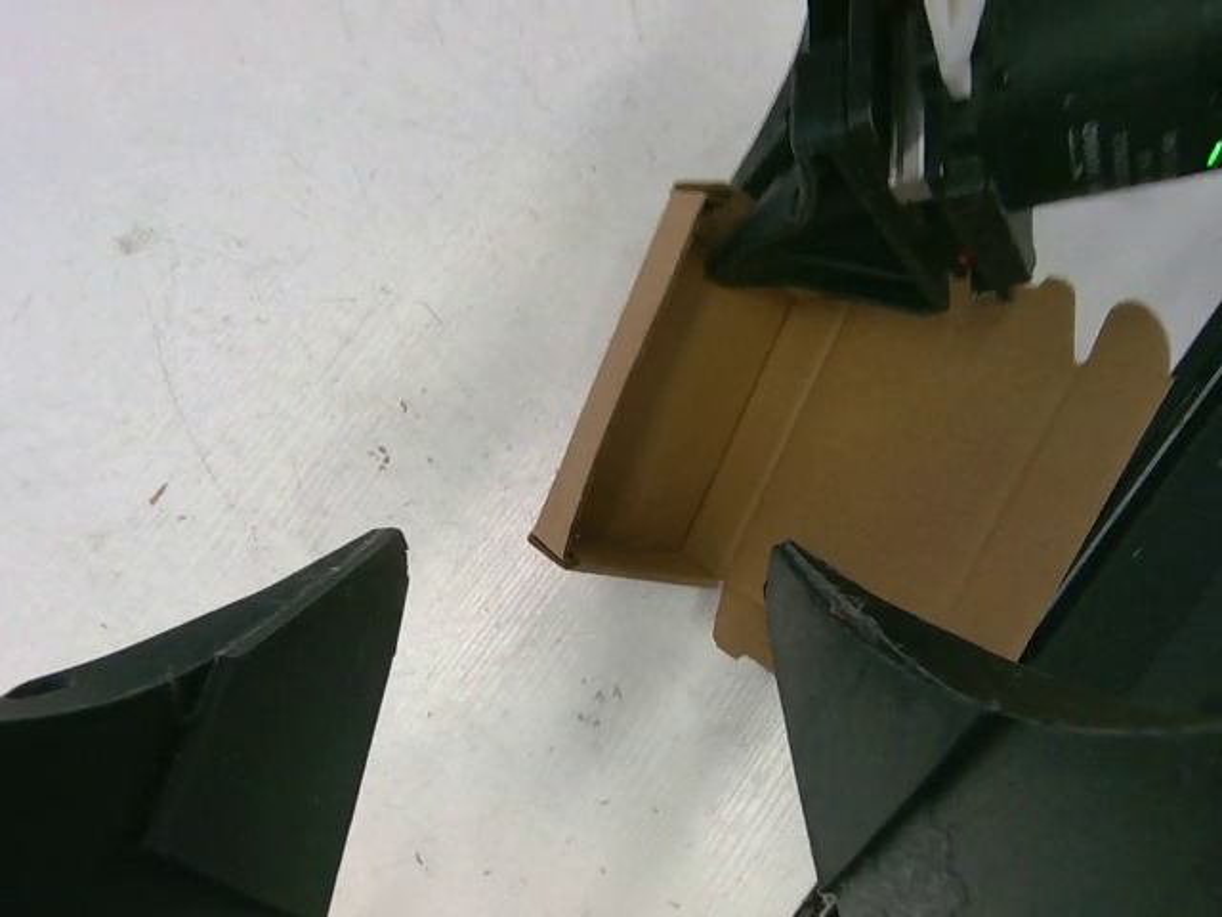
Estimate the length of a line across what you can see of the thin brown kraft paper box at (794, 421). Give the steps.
Real span: about 15.4 cm
Edges: (609, 345), (1080, 540)
Span in pixels = sqrt((1080 - 609)^2 + (540 - 345)^2) = 510 px
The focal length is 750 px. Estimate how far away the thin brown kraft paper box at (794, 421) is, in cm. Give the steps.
Distance = focal length * real span / span in pixels = 750 * 15.4 / 510 = 22.6 cm
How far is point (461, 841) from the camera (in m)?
0.328
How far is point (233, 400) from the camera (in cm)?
35.9
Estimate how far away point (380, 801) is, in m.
0.333
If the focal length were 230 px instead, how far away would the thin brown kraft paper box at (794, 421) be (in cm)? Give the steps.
Distance = focal length * real span / span in pixels = 230 * 15.4 / 510 = 6.9 cm
